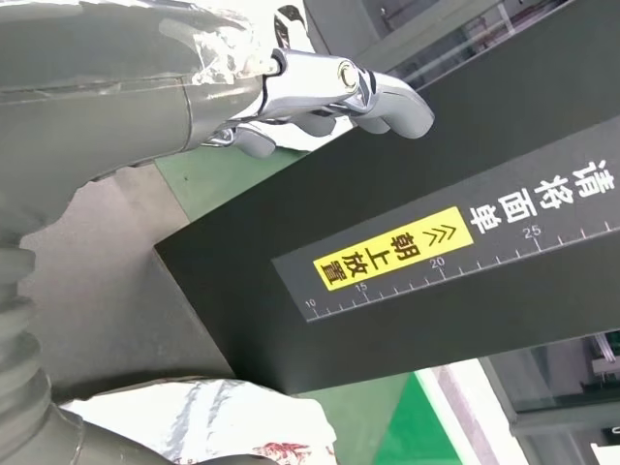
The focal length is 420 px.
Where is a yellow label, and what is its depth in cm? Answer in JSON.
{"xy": [432, 236], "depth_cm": 19.4}
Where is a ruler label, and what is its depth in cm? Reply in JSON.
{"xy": [592, 186], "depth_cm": 16.0}
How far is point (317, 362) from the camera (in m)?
0.253
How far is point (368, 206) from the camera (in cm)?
20.3
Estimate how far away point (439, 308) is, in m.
0.206
